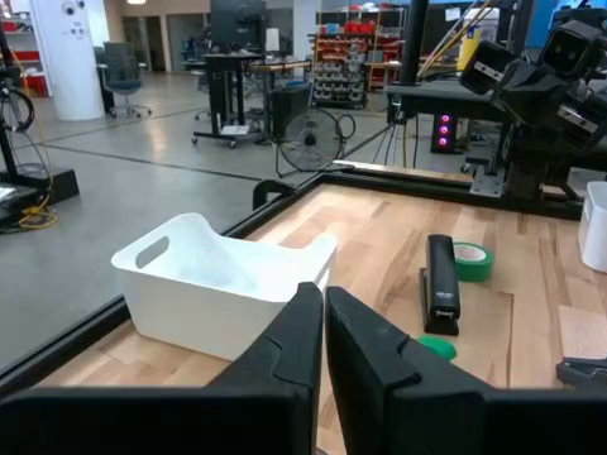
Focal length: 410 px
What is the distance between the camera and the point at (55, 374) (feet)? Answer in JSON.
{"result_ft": 1.1}
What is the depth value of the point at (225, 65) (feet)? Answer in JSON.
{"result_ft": 13.0}
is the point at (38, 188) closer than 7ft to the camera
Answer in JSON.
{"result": false}
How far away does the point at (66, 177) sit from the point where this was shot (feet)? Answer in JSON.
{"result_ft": 10.0}
